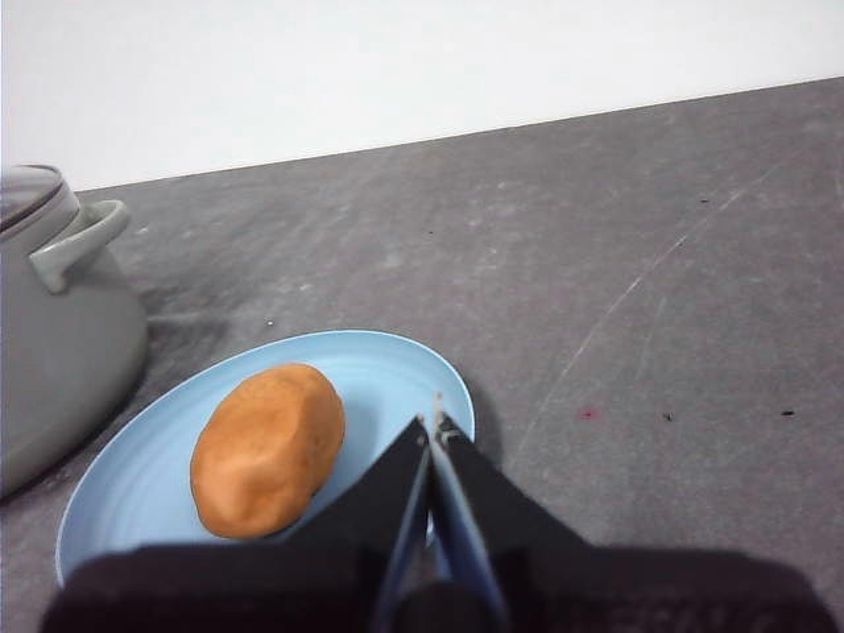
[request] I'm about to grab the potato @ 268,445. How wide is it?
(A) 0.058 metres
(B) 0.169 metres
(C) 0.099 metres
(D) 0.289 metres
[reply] A
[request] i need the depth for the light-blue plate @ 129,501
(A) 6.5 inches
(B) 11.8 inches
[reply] B
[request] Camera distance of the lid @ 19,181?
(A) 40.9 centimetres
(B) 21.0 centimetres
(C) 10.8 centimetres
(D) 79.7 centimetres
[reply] A
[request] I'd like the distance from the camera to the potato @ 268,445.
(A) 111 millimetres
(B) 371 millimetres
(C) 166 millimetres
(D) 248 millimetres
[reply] D
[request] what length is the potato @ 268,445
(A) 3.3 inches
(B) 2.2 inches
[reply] A
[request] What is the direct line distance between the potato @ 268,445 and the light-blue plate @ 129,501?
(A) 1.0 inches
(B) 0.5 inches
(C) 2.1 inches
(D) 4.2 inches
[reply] D
